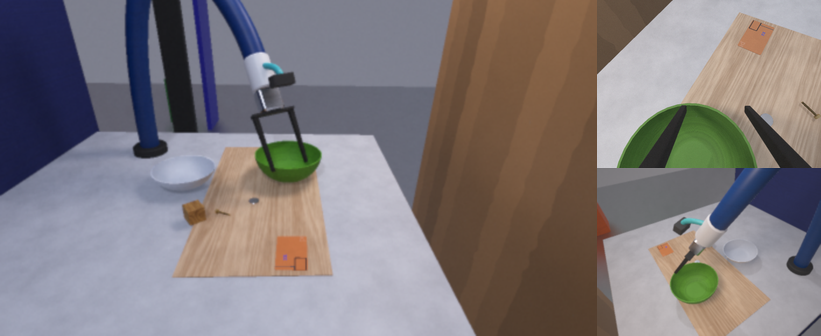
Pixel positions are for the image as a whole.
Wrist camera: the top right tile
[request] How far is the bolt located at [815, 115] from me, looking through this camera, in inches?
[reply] 8
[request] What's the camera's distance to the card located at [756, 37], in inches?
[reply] 11
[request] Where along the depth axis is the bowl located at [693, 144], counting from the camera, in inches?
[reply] 8
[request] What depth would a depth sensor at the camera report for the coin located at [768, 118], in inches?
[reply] 9
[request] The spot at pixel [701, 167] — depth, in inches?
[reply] 8
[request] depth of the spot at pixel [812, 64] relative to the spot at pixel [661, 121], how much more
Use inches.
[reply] 3
